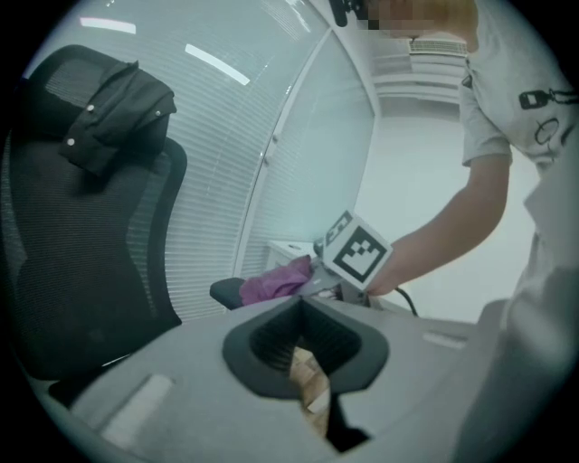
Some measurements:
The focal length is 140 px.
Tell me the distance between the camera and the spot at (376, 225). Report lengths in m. 1.231
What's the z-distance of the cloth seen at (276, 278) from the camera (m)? 0.206
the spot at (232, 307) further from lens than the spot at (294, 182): no
